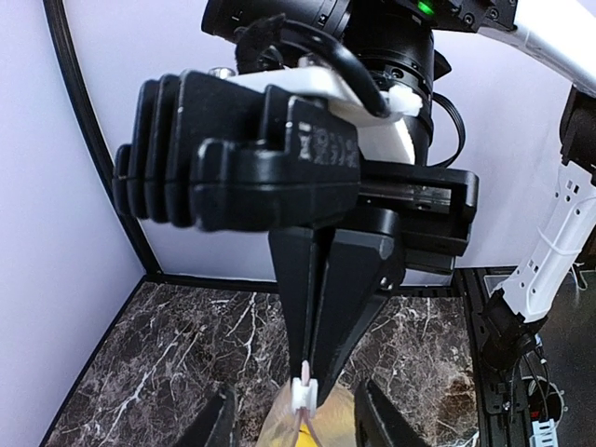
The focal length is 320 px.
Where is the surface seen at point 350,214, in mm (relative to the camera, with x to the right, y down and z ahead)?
(21, -3, 109)

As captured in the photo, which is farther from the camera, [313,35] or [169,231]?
[169,231]

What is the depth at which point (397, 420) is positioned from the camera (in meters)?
0.07

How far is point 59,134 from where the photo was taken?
50.2 centimetres

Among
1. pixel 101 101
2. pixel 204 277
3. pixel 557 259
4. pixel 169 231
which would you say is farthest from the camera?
pixel 204 277

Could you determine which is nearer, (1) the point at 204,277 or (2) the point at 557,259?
(2) the point at 557,259

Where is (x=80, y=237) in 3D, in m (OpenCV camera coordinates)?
(-0.435, 0.026, 0.566)

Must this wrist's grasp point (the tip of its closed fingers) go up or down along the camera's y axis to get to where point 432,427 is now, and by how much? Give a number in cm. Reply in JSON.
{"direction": "down", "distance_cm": 23.2}

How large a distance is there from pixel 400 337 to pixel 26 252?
0.68 m

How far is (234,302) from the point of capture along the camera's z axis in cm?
62.6

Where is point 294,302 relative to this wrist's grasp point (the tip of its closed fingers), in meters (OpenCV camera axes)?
(-0.001, -0.025, 0.025)

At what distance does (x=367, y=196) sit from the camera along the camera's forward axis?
0.377 feet

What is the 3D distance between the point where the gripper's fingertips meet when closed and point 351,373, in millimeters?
419

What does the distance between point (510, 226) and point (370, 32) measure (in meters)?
0.56

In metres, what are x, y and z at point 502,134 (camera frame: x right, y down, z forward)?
(0.349, -0.148, 0.432)

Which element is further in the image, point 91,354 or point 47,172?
point 91,354

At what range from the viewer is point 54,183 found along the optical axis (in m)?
0.50

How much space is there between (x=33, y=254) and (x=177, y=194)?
61.2 cm

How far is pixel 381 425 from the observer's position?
0.212ft

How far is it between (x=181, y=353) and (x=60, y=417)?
0.29m

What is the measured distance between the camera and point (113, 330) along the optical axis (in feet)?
1.95

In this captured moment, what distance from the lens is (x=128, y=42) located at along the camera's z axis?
0.47 metres

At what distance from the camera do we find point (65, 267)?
52.2 centimetres

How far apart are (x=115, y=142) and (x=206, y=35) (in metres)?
0.31

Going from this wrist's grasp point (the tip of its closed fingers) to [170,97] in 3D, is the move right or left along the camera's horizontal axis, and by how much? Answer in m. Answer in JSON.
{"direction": "left", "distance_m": 0.021}

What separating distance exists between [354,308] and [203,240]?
0.64 m

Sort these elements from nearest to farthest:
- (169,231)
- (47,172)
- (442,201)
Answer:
(442,201)
(47,172)
(169,231)
